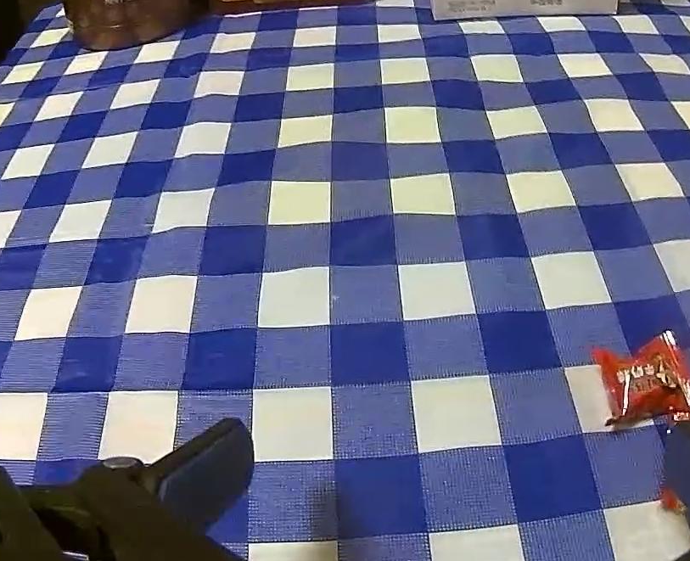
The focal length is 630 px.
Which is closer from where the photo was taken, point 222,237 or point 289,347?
point 289,347

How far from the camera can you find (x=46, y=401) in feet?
0.723

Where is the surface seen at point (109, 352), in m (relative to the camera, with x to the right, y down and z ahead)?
(-0.092, 0.028, 0.234)

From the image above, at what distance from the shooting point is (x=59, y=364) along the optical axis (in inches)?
9.11

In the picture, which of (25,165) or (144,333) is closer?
(144,333)

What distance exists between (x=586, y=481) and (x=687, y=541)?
38mm

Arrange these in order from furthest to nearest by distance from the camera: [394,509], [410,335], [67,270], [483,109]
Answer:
[483,109], [67,270], [410,335], [394,509]

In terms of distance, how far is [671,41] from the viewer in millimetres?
358

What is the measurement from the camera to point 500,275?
9.56 inches

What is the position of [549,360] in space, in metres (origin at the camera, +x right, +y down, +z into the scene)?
(0.071, 0.028, 0.214)

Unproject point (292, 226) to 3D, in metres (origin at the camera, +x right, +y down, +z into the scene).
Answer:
(-0.023, -0.023, 0.271)

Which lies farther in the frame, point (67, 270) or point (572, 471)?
point (67, 270)

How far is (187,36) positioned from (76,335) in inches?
9.72

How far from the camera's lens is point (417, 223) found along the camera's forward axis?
0.265 m

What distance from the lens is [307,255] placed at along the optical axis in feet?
0.849

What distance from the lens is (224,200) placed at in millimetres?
286

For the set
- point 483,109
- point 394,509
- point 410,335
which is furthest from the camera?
point 483,109

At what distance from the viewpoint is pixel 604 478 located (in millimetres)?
182

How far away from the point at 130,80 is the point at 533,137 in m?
0.249

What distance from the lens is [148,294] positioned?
25.2cm

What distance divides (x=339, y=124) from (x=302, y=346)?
0.138m

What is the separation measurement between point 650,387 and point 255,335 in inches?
5.53

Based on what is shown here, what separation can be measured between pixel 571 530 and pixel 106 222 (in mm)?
235
